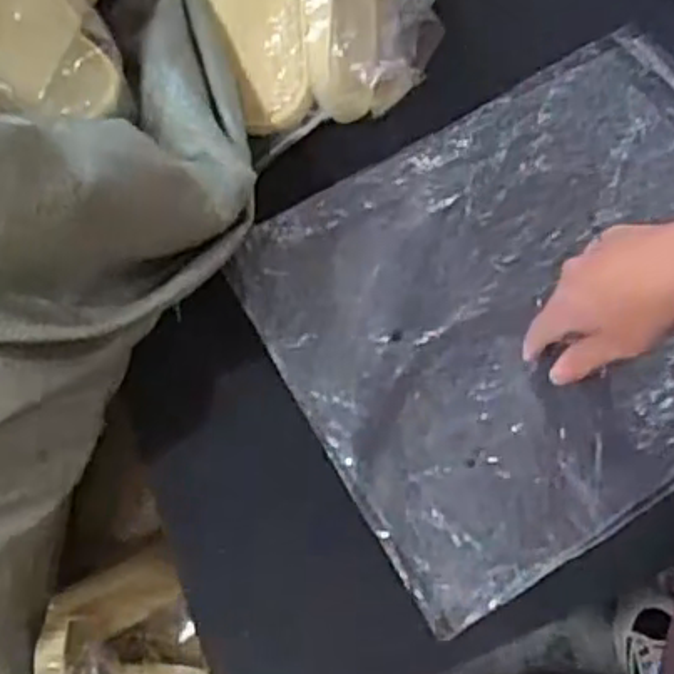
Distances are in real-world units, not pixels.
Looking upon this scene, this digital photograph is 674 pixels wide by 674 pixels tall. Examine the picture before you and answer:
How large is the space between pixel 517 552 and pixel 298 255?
24.4cm

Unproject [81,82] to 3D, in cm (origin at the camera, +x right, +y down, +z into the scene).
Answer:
(-15.6, -15.4, 56.2)

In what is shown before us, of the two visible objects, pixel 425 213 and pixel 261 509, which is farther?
pixel 425 213

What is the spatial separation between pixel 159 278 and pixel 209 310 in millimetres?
97

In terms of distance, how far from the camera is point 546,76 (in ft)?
2.416

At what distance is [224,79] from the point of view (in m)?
0.660

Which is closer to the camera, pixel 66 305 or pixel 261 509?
pixel 66 305

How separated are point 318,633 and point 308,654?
0.013 metres

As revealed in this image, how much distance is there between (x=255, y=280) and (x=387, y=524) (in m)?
0.185

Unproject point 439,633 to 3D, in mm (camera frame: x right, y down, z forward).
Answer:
(59, 170, 568)

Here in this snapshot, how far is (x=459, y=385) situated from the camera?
0.630 metres

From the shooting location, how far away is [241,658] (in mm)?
574

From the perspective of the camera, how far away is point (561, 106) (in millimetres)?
722

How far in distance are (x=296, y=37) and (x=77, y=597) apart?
544 mm

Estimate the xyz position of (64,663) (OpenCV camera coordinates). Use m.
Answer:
(-0.235, 0.279, 0.842)

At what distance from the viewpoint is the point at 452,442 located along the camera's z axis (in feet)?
2.012

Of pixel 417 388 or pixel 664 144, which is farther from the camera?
pixel 664 144

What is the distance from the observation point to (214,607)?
0.578 metres

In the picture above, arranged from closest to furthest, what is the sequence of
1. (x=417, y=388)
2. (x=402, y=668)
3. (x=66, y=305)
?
(x=66, y=305) → (x=402, y=668) → (x=417, y=388)

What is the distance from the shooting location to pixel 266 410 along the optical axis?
2.041 ft

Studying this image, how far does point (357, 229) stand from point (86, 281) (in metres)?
0.225

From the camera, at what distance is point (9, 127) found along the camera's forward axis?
0.409 metres

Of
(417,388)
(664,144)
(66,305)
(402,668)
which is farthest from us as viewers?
(664,144)
